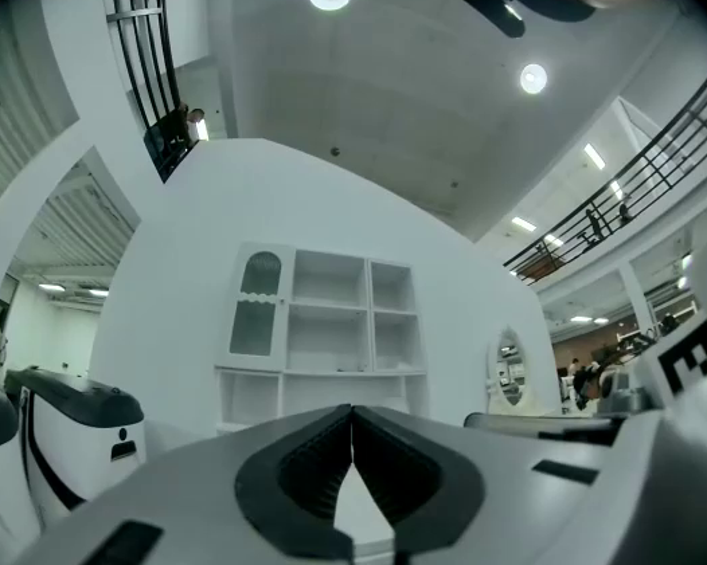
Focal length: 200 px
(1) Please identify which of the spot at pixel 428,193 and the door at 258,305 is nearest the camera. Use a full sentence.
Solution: Between the spot at pixel 428,193 and the door at 258,305, the lens is nearest to the door at 258,305.
